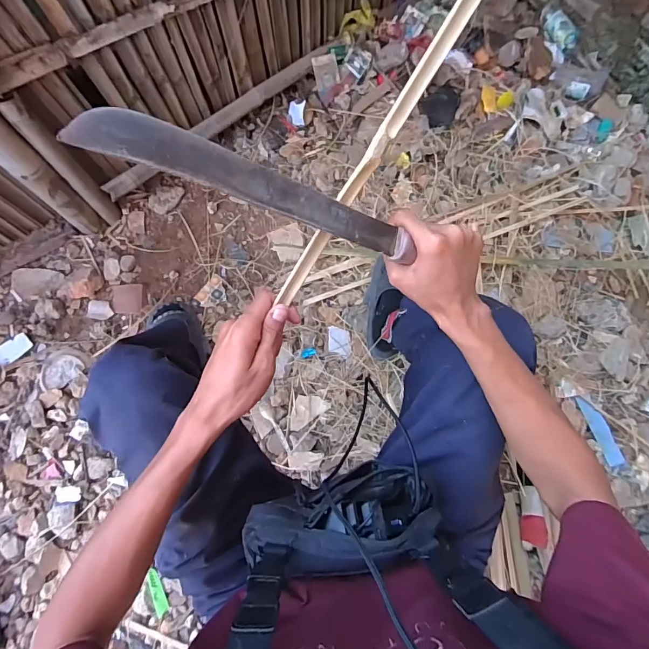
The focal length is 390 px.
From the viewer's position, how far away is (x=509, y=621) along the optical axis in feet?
1.029

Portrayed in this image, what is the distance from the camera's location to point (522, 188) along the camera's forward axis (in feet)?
3.767

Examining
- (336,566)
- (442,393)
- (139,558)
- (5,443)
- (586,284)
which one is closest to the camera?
(139,558)

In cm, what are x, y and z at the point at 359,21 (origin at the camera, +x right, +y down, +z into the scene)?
(10.4, -90.5, 117.5)

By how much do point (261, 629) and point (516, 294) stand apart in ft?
3.347

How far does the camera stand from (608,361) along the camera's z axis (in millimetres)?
1051

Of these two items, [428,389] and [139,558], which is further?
[428,389]

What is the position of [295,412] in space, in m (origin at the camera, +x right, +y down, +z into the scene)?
(-0.076, 0.229, 1.022)

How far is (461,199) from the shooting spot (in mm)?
1126

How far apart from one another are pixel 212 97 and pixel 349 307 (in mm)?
698

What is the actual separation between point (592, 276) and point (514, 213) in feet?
0.942

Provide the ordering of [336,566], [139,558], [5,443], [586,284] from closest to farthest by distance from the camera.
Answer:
[139,558] < [336,566] < [5,443] < [586,284]

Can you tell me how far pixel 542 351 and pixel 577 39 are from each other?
1006 millimetres

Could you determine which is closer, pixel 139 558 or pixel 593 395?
pixel 139 558

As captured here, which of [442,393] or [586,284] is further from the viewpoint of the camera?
[586,284]

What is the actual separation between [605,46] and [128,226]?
5.062 feet

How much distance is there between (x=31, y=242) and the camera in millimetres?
1119

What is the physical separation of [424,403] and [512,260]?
683 mm

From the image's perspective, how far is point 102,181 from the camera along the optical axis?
103.7 centimetres

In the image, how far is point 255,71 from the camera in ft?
3.698

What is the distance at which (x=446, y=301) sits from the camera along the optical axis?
0.425 metres

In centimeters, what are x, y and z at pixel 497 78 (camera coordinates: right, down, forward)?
(53.6, -76.2, 122.2)

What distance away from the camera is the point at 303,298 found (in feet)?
3.581
